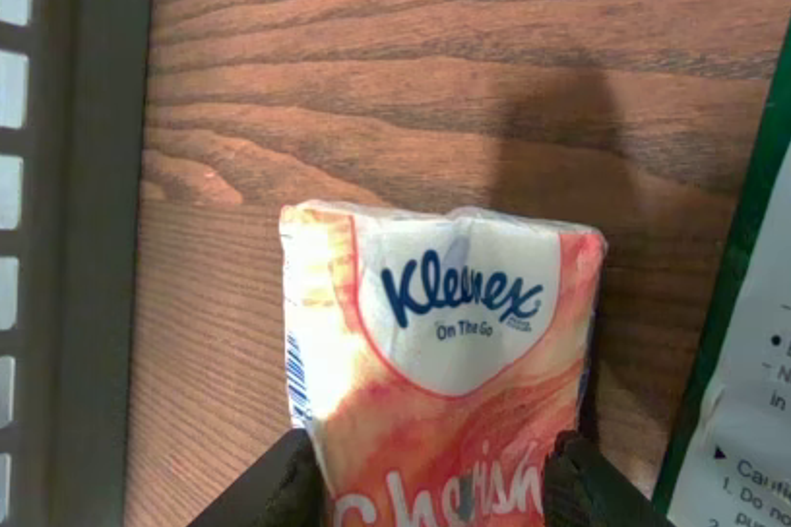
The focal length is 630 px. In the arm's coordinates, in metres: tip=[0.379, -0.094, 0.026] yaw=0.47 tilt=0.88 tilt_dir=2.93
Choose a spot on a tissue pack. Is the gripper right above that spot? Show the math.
Tissue pack: pixel (450, 376)
Where the gripper would land: (418, 465)
Offset right in the image ≈ 0.011 m
Offset up in the image ≈ 0.015 m
Image right, in the arm's axes = (cos(yaw), sin(yaw)) = (cos(0.47), sin(0.47)) = (0.892, 0.453)
Image up, in the arm's axes = (-sin(yaw), cos(yaw)) = (-0.453, 0.892)
Move = offset right × image right + offset up × image up = 0.011 × (0.892, 0.453) + 0.015 × (-0.453, 0.892) = (0.003, 0.018) m
Goal = tip + move = (0.379, -0.094) + (0.003, 0.018) = (0.382, -0.076) m
Length of the move = √(0.003² + 0.018²) = 0.018 m
Lined up (within 0.02 m)? 0.018 < 0.02, so yes
